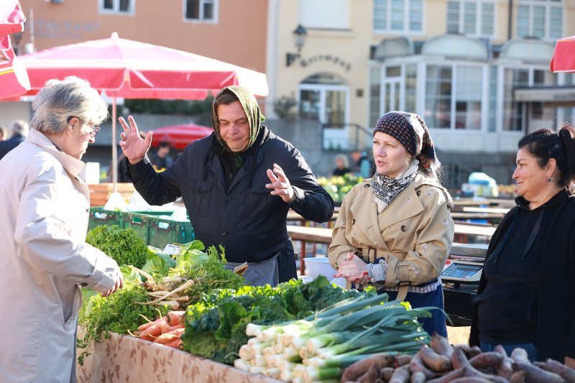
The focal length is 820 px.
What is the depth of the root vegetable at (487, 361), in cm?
285.7
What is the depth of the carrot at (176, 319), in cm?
407.0
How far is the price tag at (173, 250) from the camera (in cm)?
509.8
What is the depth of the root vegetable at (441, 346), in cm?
297.3
